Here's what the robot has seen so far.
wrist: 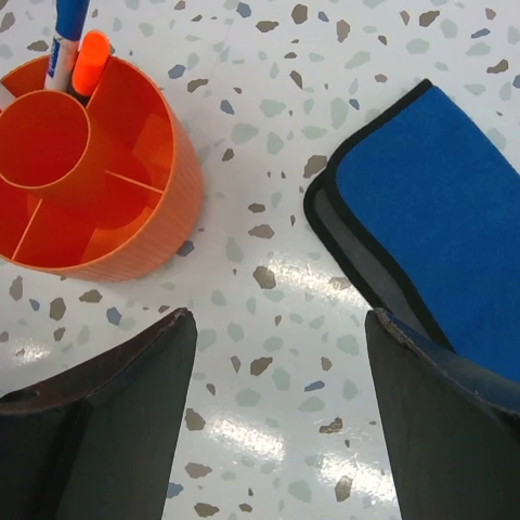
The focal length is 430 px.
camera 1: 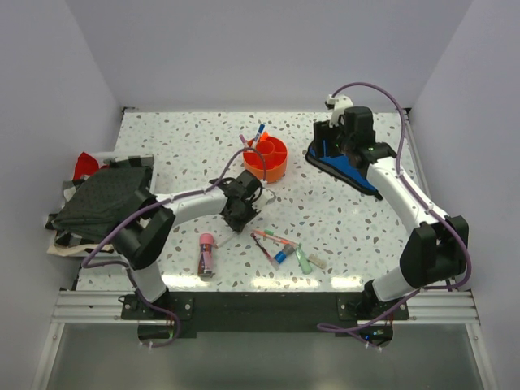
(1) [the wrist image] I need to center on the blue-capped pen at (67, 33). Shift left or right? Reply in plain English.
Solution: The side of the gripper that the blue-capped pen at (67, 33) is on is the left.
